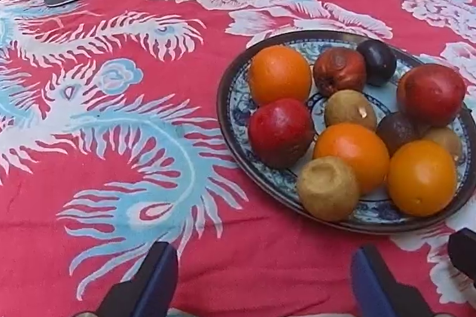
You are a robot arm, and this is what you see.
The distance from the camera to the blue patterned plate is 16 centimeters.
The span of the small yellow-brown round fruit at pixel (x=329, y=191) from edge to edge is 2 centimeters.
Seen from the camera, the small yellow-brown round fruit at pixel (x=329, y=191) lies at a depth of 13 centimeters.
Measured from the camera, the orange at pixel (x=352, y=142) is 15 centimeters away.
